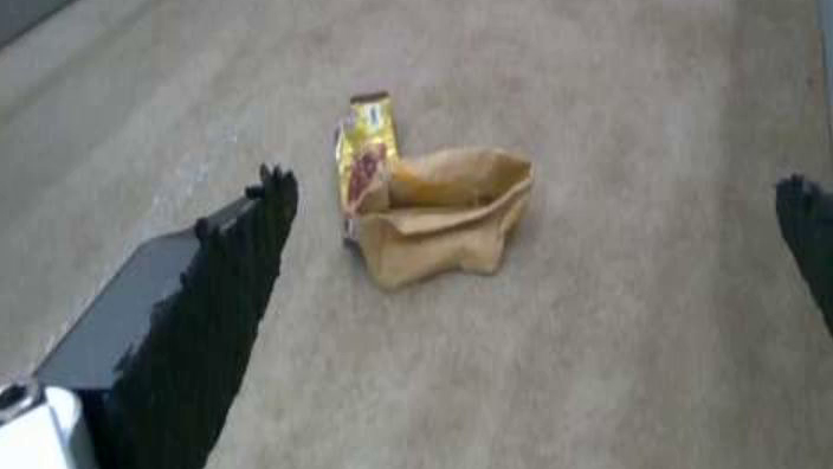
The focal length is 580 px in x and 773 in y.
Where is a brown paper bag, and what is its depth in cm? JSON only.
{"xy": [443, 210], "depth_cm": 59.5}
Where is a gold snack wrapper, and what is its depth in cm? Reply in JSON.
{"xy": [363, 135], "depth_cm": 70.9}
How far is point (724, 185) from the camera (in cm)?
65.0
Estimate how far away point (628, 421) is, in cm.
48.1
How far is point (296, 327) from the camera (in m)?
0.559
